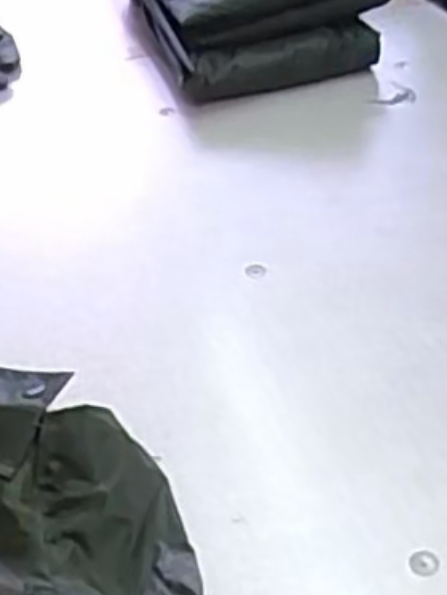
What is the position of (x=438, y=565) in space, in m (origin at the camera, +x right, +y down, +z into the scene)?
(0.103, 0.129, 0.469)

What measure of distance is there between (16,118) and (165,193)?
21.5 cm

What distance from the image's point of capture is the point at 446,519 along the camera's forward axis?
0.488 meters

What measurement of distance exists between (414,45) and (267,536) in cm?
57.0

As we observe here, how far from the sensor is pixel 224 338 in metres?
0.605

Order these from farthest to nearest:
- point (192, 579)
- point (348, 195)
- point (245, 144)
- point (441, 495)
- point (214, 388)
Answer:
1. point (245, 144)
2. point (348, 195)
3. point (214, 388)
4. point (441, 495)
5. point (192, 579)

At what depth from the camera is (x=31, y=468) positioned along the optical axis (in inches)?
19.36

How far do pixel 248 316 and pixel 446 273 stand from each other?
13.6 cm

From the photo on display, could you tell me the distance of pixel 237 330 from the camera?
609mm

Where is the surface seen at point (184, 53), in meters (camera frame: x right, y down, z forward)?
(-0.035, -0.219, 0.853)

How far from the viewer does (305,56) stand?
86.3cm

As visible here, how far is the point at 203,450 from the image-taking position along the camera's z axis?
1.743 ft

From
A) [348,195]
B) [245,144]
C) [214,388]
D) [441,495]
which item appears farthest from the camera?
[245,144]

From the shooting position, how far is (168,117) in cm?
83.6

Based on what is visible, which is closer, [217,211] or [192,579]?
[192,579]

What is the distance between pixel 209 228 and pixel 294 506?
0.265 m

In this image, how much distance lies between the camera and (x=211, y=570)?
0.473 m

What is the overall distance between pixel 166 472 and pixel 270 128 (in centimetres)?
38.4

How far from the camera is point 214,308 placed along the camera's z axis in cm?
62.8

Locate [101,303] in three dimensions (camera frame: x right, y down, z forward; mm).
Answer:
(-83, 4, 648)

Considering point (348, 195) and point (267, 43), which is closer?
point (348, 195)

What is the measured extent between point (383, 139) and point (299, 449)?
13.48 inches

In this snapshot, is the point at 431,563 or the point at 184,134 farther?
the point at 184,134
